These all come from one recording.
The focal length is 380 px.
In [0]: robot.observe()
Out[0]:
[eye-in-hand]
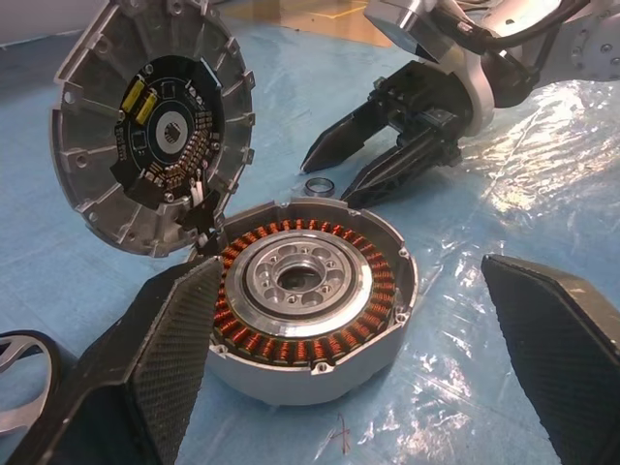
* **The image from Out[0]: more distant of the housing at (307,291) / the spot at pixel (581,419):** The housing at (307,291)
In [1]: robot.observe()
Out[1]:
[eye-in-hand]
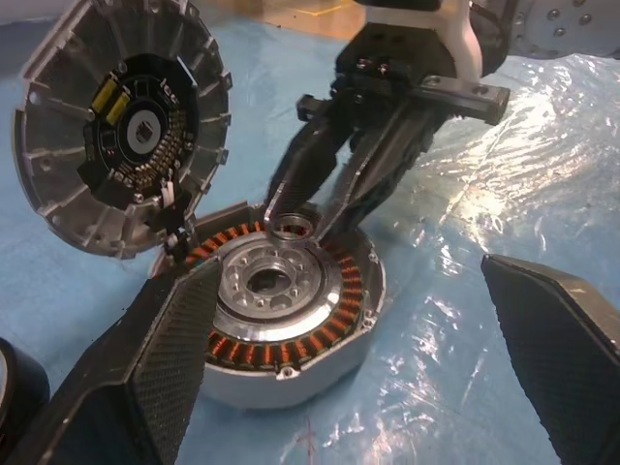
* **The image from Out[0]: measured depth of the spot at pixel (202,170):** 15.8cm
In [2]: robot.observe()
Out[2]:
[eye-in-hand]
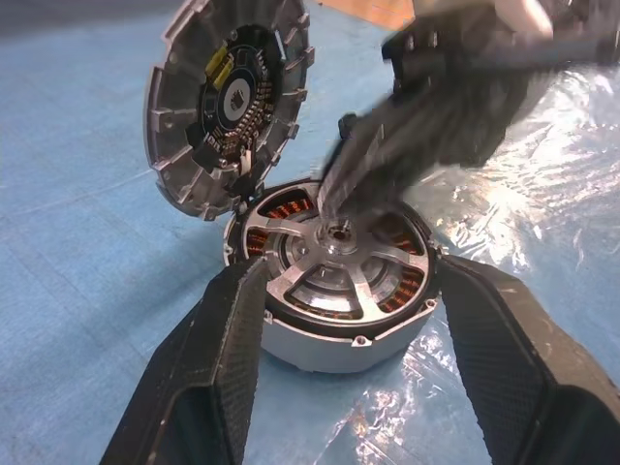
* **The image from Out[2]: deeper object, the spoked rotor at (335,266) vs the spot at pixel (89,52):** The spot at pixel (89,52)
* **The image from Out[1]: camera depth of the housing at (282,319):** 14.1cm
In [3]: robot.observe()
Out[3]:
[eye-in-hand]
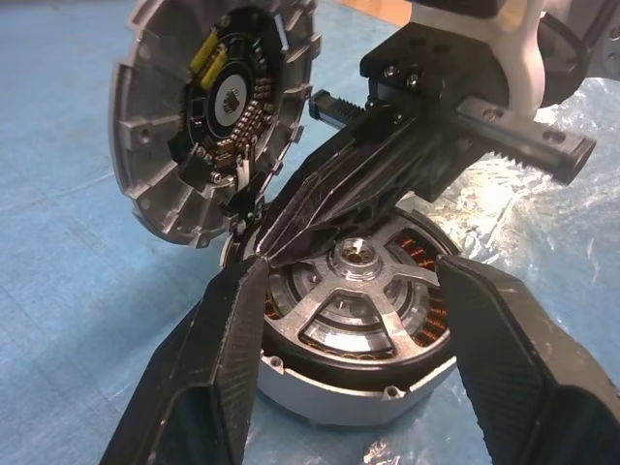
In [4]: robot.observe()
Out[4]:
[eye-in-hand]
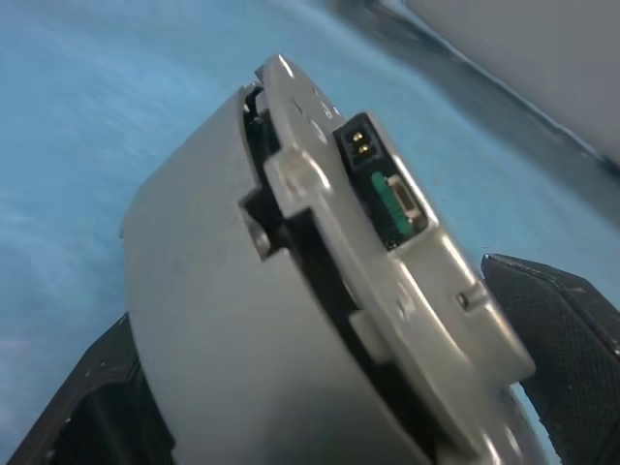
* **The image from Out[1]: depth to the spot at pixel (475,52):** 16.7cm
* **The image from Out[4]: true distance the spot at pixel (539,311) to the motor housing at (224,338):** 6.1cm
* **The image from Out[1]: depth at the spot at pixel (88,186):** 12.0cm
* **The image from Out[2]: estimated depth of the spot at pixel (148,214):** 20.7cm
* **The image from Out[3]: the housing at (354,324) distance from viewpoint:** 12.3cm
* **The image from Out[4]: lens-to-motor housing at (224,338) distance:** 6.0cm
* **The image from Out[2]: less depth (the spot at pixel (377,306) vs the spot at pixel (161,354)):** The spot at pixel (161,354)
